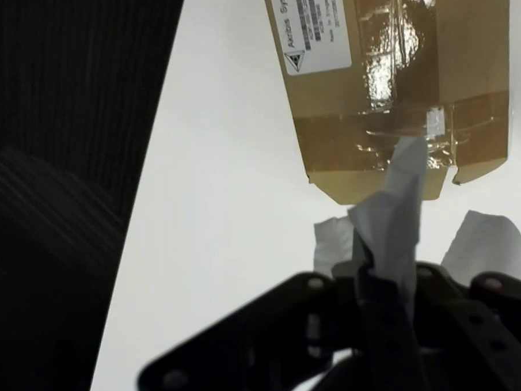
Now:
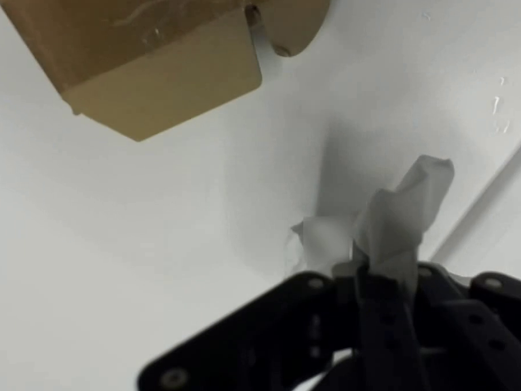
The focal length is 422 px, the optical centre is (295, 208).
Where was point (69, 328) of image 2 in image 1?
[203, 281]
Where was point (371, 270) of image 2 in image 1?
on the gripper
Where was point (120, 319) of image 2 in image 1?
[239, 284]
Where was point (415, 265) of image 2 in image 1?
on the gripper
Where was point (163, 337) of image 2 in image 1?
hidden
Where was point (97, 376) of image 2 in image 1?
[209, 314]
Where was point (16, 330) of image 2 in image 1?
[168, 272]
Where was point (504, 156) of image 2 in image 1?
out of view
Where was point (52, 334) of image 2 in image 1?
[190, 281]
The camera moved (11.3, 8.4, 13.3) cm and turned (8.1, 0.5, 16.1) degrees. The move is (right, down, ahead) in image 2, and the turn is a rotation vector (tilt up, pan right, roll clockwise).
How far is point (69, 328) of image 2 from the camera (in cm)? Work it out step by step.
In image 1: (203, 281)
Lens distortion: small
With the camera's turn undone = (203, 281) rotated by (-8.1, -0.5, -16.1) degrees = (229, 368)
Parallax in x = 229 − 69 = 160 px
Pixels from centre = 229 − 295 = -66 px
Depth = (focal length × move right − pixels from centre × move ahead) ÷ parallax = (422 × 11.3 − (-66) × 13.3) ÷ 160 = (4768.6 − (-877.8)) ÷ 160 = 5646.4 ÷ 160 = 35.3 cm
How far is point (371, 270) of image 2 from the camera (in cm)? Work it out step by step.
In image 1: it moves with the camera, so can't triangulate
Estimated depth ≈ 12.8 cm
